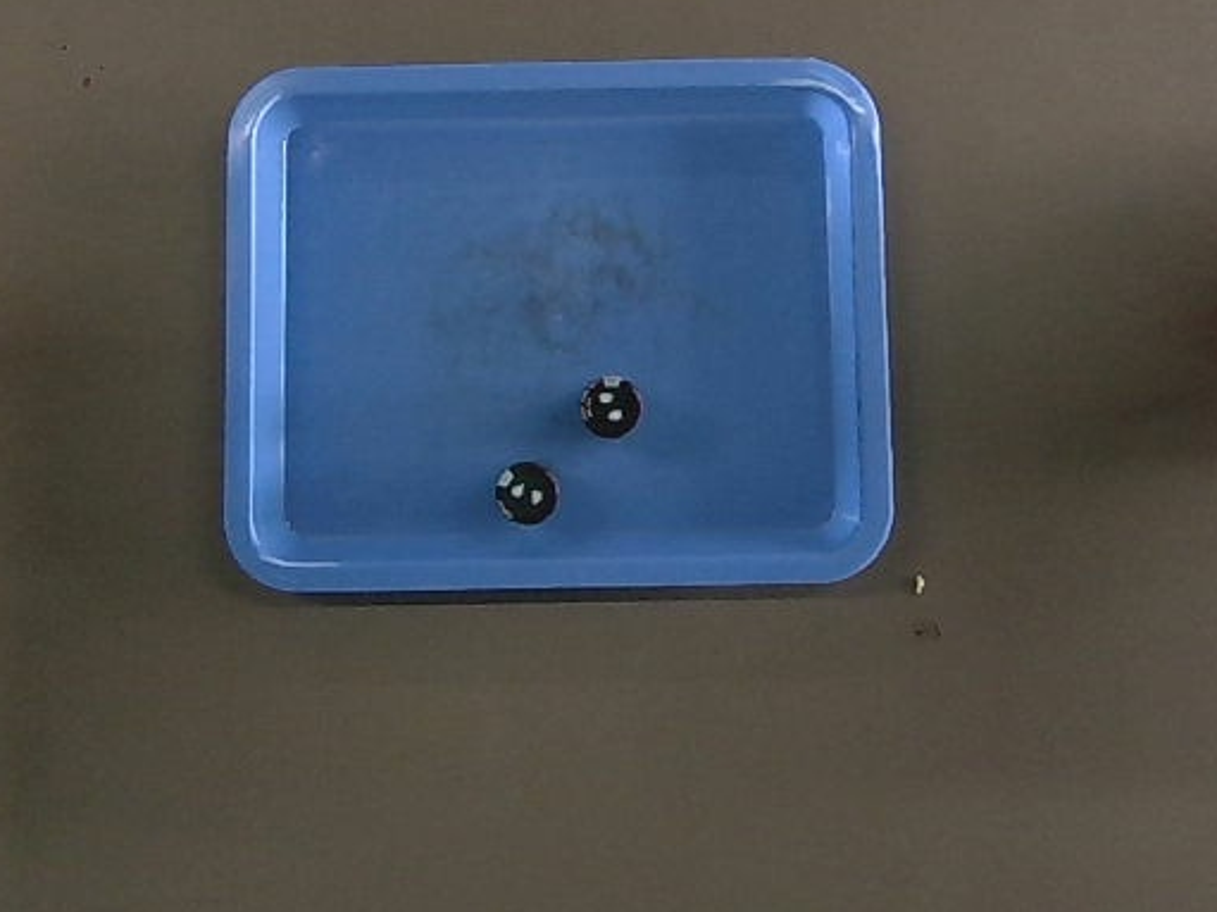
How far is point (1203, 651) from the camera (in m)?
0.835
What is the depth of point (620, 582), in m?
0.815
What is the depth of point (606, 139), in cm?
85.5
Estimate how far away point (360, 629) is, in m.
0.837
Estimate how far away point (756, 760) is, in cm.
82.8
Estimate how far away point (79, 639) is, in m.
0.837
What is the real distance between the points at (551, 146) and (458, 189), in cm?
5.4
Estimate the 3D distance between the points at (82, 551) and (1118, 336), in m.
0.548
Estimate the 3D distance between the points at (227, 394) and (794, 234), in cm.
30.2
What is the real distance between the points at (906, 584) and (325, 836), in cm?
32.0
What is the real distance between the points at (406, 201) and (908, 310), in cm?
26.8
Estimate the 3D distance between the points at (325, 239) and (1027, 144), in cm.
37.2
